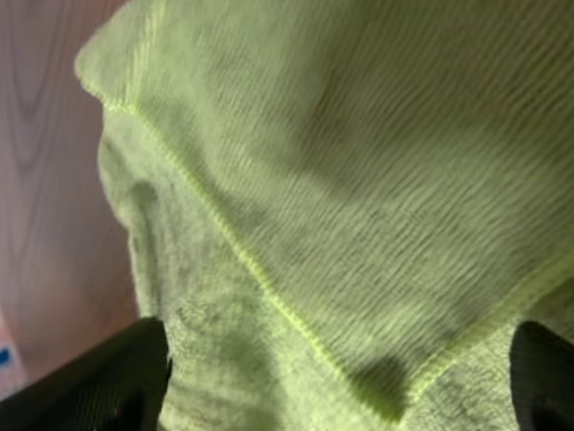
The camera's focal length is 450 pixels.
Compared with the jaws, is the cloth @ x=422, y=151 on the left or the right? right
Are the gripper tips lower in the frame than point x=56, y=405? No.
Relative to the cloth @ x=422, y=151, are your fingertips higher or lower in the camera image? The fingertips are lower in the camera image.
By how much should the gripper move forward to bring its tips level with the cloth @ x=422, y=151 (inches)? About 1.3 in, forward only.
